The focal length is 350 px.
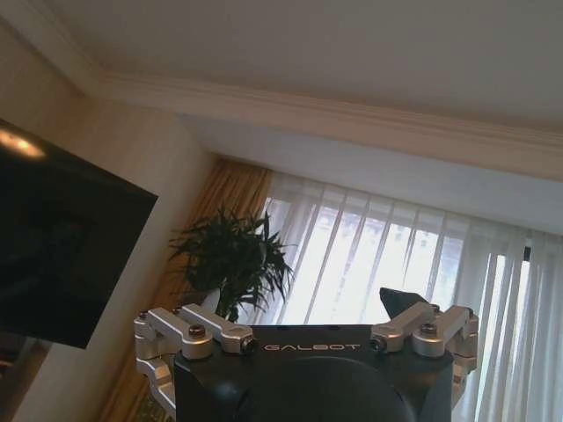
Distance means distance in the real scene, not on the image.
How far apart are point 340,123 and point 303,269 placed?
1168 mm

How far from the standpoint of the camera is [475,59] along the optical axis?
4.735 feet

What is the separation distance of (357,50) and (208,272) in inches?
53.37

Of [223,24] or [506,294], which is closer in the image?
[223,24]

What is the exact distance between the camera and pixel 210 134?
8.219 feet

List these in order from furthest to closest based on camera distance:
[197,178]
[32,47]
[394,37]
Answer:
[197,178]
[32,47]
[394,37]

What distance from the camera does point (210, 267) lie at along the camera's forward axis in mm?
1905

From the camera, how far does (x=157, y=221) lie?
2512 mm

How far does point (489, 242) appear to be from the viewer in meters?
2.460

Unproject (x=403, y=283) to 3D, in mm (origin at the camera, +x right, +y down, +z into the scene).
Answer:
(858, 492, 2463)

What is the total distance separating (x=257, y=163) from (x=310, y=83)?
96.1cm

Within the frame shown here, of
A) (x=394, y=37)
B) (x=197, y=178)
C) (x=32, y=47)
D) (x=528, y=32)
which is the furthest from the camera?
(x=197, y=178)

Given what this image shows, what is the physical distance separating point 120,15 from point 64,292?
152.6 cm

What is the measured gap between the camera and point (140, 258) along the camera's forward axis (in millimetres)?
2434

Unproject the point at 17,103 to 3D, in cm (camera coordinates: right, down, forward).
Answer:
(-170.9, -71.6, 221.6)

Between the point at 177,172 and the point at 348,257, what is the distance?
4.693 feet

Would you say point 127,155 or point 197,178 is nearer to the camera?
point 127,155

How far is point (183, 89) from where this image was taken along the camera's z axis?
2.361 meters

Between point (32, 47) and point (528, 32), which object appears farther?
point (32, 47)

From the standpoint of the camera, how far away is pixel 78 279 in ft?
5.965

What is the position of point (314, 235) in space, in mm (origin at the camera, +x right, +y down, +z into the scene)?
(251, 163, 2748)

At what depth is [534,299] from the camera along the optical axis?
2.293m

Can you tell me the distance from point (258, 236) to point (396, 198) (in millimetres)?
1142
